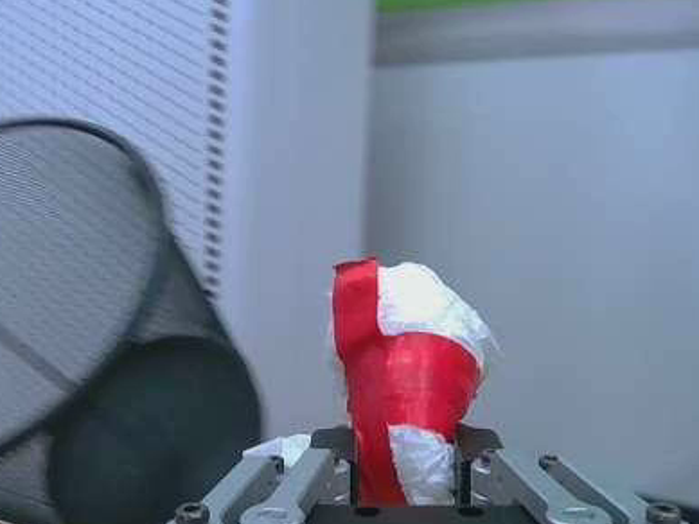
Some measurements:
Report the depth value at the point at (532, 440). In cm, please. 107
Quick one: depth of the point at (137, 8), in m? 0.69
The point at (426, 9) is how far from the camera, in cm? 110
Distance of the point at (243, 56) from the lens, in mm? 657
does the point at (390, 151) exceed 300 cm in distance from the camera No
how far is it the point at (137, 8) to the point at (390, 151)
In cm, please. 54
